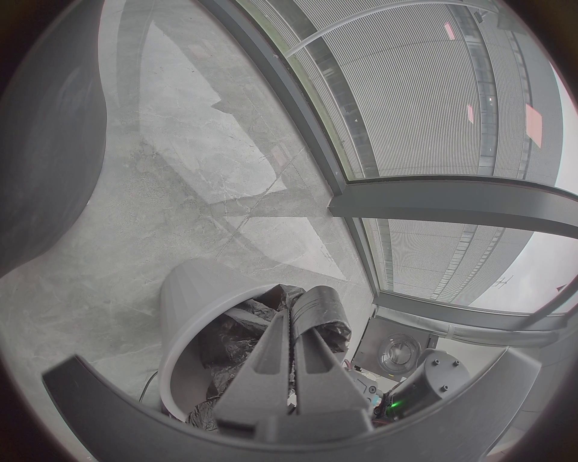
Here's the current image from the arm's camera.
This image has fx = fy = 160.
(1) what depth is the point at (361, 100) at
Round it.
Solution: 38 cm
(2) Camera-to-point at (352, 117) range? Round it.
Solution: 44 cm
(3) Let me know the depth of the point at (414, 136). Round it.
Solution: 37 cm
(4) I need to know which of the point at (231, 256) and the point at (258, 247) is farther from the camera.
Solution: the point at (258, 247)
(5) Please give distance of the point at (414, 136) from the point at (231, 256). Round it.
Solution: 67 cm
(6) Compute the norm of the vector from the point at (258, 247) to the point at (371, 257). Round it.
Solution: 101 cm
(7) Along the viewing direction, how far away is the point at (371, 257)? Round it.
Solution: 111 cm
